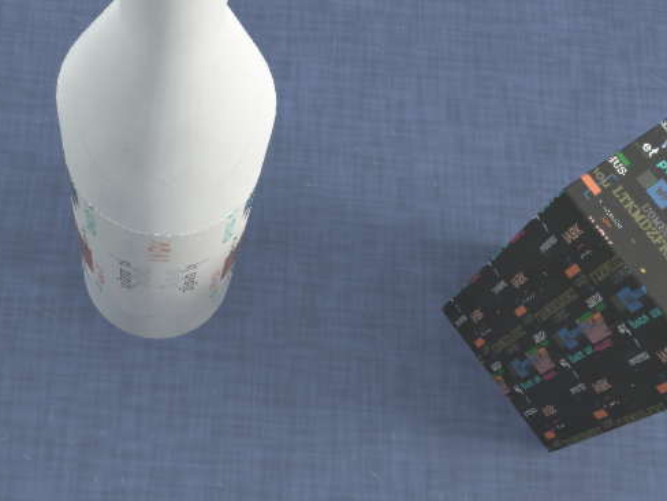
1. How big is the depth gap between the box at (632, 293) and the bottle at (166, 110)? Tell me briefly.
Just about 8.2 cm.
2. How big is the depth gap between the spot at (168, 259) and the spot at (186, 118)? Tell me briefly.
Just about 8.1 cm.
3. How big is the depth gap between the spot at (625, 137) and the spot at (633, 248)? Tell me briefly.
Just about 21.3 cm.
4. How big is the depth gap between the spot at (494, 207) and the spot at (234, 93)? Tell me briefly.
Just about 25.0 cm.
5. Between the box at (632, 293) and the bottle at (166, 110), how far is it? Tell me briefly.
Just about 19.4 cm.
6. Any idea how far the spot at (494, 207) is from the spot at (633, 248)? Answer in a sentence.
I'd say 18.4 cm.
